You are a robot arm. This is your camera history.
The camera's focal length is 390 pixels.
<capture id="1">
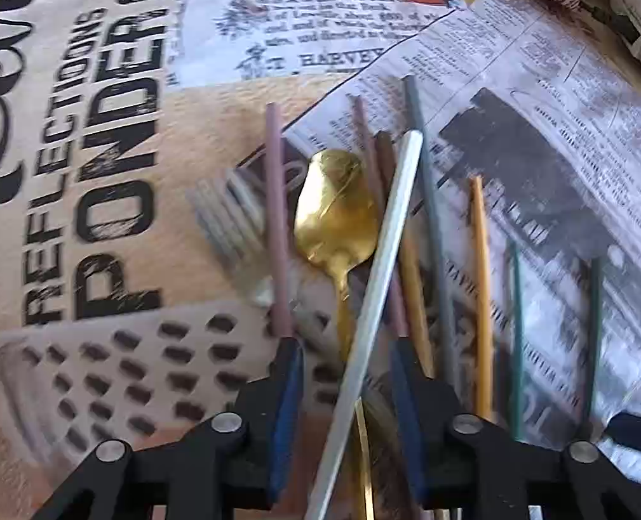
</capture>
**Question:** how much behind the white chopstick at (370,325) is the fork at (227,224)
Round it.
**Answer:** 1 inch

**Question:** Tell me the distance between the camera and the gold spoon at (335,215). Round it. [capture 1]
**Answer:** 6 inches

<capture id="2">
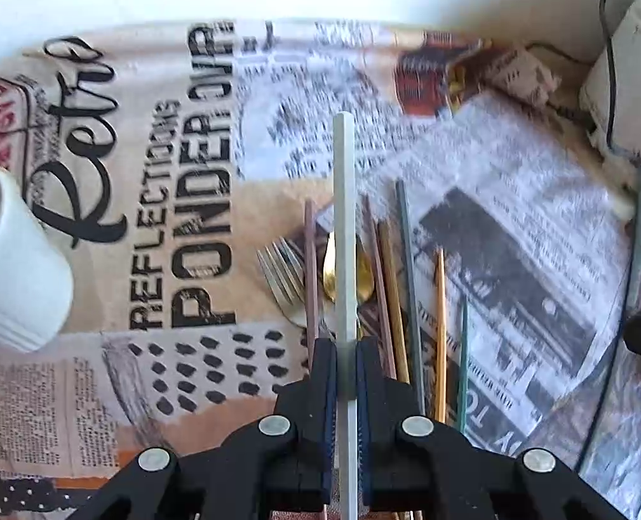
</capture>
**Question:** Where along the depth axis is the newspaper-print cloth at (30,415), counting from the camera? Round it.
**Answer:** 7 inches

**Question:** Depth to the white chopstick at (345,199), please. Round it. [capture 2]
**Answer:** 5 inches

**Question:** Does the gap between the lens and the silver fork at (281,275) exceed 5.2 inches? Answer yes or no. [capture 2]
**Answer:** Yes

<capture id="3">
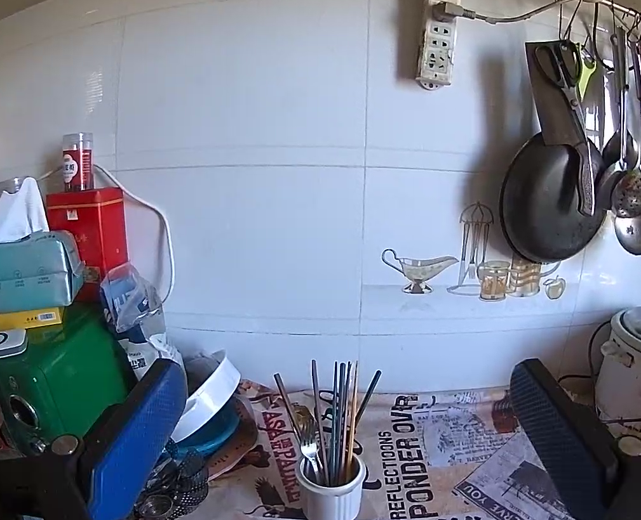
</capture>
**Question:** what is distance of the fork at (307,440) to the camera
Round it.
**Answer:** 19 inches

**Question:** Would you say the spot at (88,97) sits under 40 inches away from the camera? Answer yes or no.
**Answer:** Yes

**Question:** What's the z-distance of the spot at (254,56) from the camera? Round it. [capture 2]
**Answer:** 13 inches

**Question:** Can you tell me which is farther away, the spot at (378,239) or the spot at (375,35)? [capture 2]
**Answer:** The spot at (375,35)

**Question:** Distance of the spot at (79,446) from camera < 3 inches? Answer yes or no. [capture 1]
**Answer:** No

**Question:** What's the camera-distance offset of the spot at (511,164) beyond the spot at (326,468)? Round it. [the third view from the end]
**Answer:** 2 inches

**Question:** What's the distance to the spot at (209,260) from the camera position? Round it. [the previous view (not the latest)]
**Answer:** 10 inches

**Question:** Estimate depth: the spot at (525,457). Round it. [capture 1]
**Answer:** 3 inches

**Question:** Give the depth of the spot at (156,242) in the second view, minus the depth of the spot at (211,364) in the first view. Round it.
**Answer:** 5 inches

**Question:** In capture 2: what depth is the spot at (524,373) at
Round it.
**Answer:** 9 inches

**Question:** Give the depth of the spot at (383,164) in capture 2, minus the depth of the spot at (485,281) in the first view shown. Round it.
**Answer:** 6 inches

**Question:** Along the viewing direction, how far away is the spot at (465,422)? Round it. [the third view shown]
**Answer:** 27 inches

